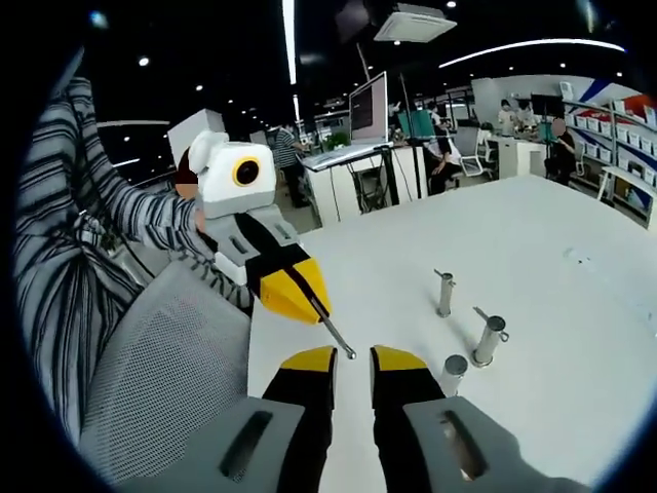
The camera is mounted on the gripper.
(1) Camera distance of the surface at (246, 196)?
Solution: 183 mm
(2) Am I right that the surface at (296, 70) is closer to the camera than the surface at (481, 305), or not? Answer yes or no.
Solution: no
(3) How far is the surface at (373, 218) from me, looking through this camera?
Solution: 568 mm
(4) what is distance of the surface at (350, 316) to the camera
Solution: 289 mm
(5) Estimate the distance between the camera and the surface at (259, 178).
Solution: 180 mm
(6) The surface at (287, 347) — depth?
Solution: 261 mm
